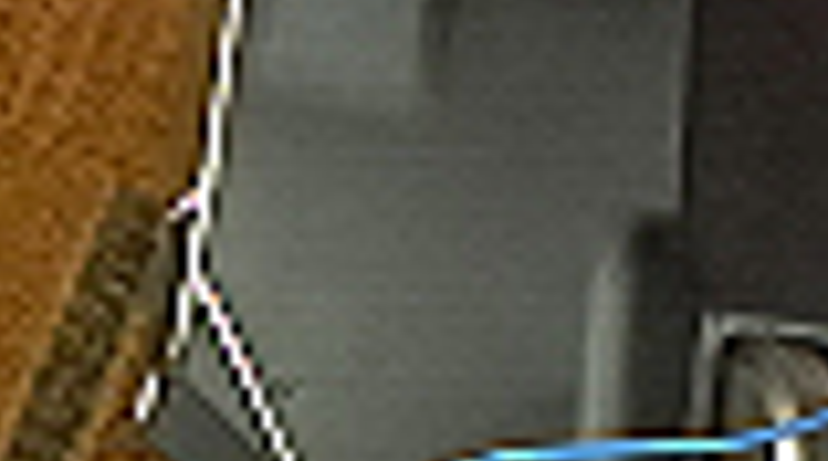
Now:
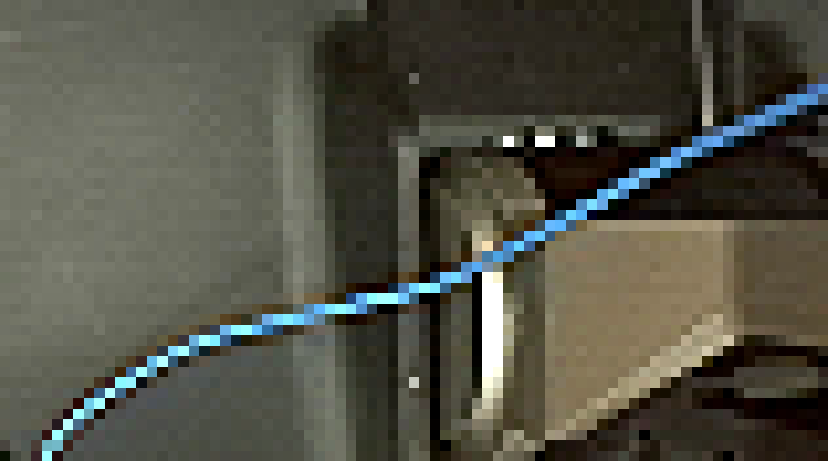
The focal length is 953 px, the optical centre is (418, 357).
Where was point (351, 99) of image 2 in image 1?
[659, 279]
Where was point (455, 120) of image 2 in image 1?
[735, 312]
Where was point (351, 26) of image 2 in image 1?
[664, 221]
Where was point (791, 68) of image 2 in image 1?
out of view
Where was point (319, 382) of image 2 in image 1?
out of view
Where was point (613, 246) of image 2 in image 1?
out of view
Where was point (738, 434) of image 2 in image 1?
out of view
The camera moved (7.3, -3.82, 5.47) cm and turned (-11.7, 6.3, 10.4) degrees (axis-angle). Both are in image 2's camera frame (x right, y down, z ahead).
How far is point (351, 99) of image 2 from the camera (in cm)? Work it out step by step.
Match in image 1: (659, 279)
Lens distortion: small
Without the rotation = (659, 279) rotated by (11.7, -6.3, -10.4) degrees = (522, 47)
Disparity in x = 522 - 351 = 171 px
Pixels from centre = 522 - 418 = 104 px
Depth = (focal length * move right - pixels from centre * move ahead) / disparity = (953 * 7.3 - 104 * 5.47) / 171 = (6956.9 - 568.88) / 171 = 6388.02 / 171 = 37.4 cm
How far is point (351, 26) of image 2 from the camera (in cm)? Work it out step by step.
Match in image 1: (664, 221)
Lens distortion: small
Without the rotation = (664, 221) rotated by (11.7, -6.3, -10.4) degrees = (518, -16)
Disparity in x = 518 - 351 = 167 px
Pixels from centre = 518 - 418 = 100 px
Depth = (focal length * move right - pixels from centre * move ahead) / disparity = (953 * 7.3 - 100 * 5.47) / 167 = (6956.9 - 547) / 167 = 6409.9 / 167 = 38.4 cm
